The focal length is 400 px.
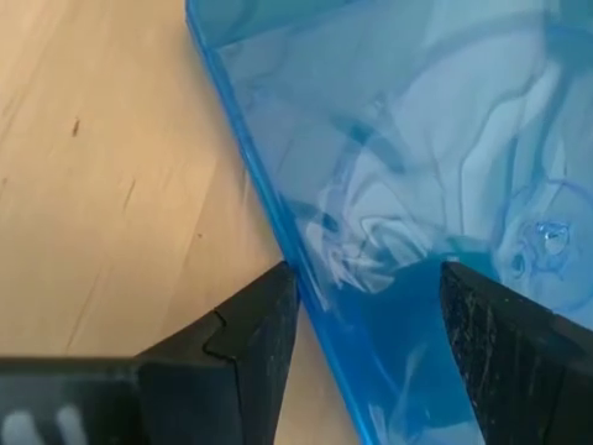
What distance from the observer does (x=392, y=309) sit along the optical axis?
11.4 centimetres

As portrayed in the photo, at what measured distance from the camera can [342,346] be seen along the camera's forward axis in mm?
110

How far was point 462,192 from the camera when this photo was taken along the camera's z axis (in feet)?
0.422

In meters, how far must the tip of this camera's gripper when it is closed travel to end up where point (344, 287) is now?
0.008

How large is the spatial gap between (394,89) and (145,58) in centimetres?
7.4

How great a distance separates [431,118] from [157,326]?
0.339 ft

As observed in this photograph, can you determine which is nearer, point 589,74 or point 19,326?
point 19,326

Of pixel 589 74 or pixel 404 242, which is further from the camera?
pixel 589 74

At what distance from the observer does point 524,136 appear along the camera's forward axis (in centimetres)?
14.0

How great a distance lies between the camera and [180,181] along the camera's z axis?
0.343ft

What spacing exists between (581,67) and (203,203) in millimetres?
157

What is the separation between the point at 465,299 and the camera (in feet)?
0.285

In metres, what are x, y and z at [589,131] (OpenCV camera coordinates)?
(0.117, -0.036, 0.149)

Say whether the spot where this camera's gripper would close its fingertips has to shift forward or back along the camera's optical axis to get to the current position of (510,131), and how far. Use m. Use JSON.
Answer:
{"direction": "forward", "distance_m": 0.031}

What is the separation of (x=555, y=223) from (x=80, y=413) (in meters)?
0.152

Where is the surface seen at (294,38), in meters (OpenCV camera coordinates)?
(0.000, -0.055, 0.121)

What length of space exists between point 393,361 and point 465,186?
0.061 meters

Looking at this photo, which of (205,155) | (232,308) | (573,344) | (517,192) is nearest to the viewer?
(573,344)

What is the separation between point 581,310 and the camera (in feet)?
0.444

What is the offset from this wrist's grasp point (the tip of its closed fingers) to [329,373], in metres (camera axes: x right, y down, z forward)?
(-0.011, 0.023, 0.003)

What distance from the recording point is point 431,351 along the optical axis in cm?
11.4

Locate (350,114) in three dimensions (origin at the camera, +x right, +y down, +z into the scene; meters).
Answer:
(0.017, -0.033, 0.122)

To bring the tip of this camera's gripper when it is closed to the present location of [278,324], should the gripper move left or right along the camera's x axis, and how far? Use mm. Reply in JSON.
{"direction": "left", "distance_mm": 24}

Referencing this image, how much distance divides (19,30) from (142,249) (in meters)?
0.058

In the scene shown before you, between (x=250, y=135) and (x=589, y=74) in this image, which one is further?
(x=589, y=74)

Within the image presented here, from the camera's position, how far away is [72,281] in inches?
3.69

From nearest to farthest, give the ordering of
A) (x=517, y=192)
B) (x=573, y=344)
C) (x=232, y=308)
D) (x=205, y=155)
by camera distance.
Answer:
1. (x=573, y=344)
2. (x=232, y=308)
3. (x=205, y=155)
4. (x=517, y=192)
